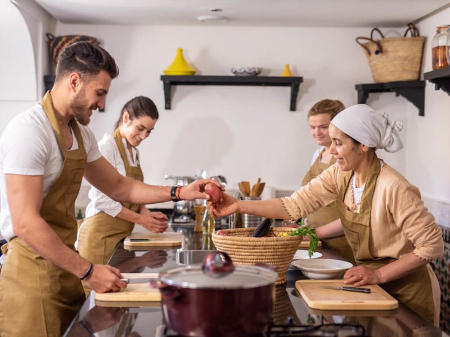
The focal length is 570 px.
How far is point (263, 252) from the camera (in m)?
1.85
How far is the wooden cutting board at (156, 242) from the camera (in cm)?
293.8
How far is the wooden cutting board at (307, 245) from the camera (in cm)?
276.8
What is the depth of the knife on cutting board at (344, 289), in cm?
182.5
